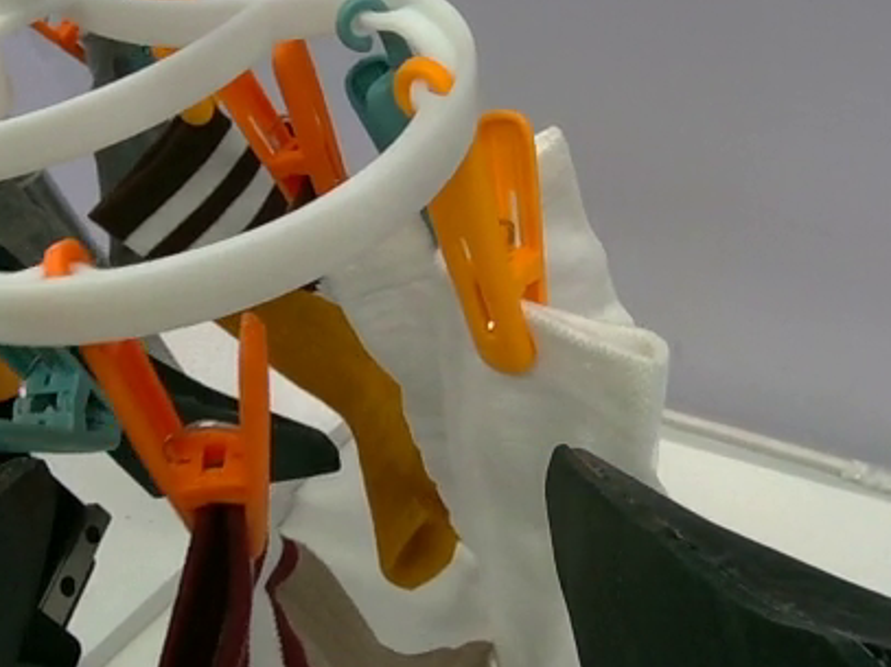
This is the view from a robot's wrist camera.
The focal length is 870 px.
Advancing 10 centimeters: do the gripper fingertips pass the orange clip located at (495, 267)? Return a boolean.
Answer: true
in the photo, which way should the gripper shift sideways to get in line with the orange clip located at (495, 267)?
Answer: right
